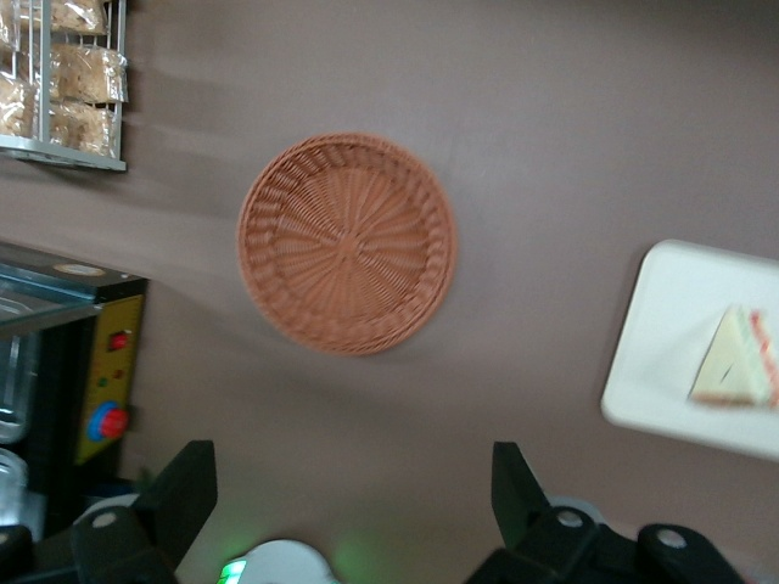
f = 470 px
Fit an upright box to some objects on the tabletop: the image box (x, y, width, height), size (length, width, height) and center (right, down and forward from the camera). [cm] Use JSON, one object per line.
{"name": "round brown wicker basket", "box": [237, 133, 219, 222], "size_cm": [28.5, 28.4, 5.5], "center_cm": [-5.7, -6.3, 65.5]}

